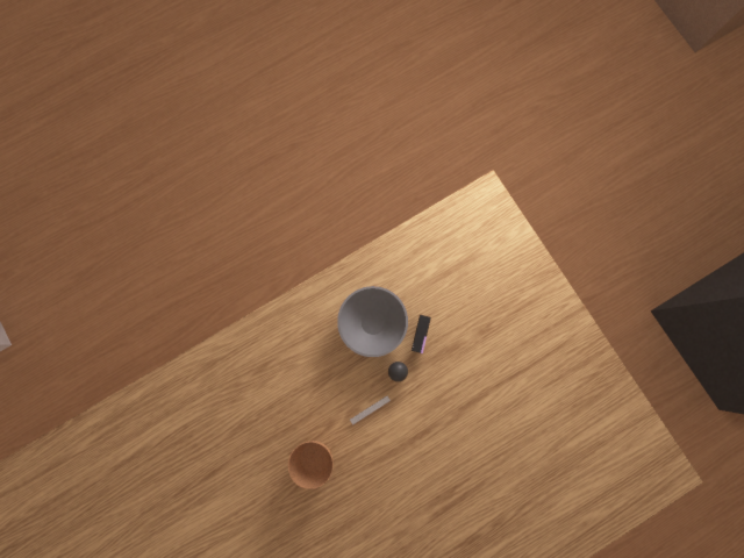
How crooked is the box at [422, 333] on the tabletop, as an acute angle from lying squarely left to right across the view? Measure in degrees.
76

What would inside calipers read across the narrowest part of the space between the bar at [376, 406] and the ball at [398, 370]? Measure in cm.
3.6

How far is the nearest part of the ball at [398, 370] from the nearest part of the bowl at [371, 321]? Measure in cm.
3.1

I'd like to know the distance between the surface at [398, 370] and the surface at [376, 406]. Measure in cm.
9.5

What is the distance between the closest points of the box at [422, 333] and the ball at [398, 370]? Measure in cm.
3.1

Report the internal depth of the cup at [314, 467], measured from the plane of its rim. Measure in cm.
6.6

